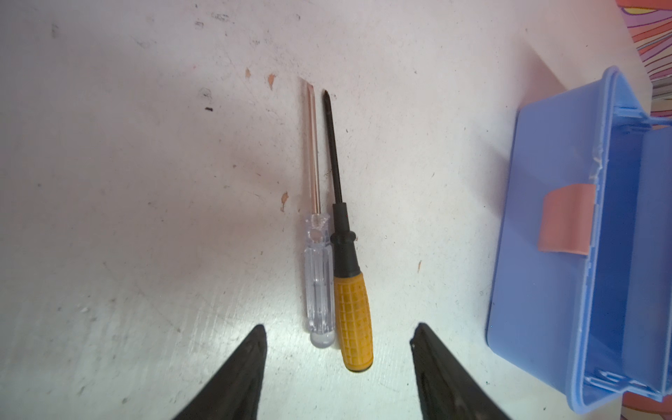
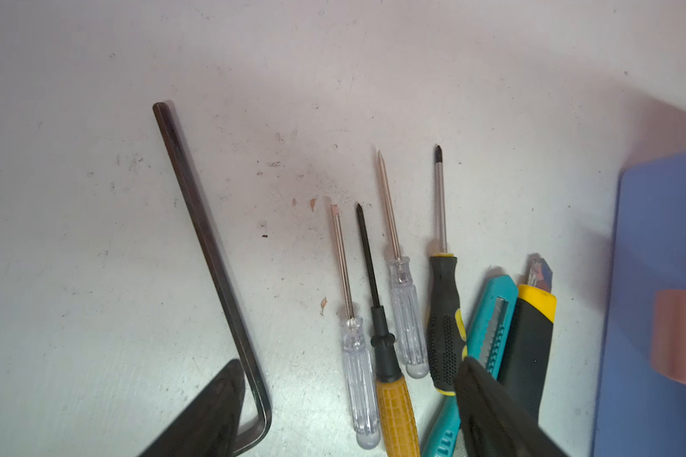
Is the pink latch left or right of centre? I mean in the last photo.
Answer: Right.
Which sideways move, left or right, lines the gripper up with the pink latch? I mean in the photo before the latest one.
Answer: Right.
